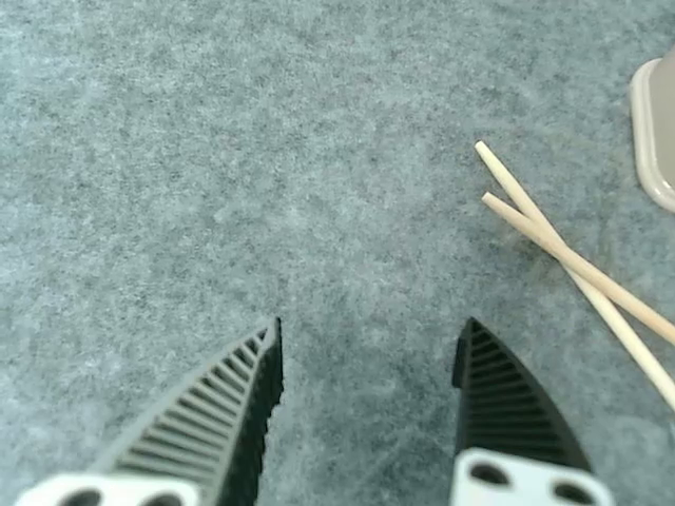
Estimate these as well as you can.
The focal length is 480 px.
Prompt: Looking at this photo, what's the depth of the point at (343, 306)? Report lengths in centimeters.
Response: Roughly 15.6 centimeters from the viewpoint.

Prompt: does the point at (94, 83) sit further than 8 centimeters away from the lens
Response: yes

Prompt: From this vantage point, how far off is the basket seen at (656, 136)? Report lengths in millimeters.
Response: Looks like 162 millimeters.

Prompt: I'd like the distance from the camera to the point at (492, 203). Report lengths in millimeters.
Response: It's roughly 159 millimeters from the lens.

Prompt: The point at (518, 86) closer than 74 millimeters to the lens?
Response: no

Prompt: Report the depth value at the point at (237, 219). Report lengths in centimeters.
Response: Its depth is about 16.1 centimeters.

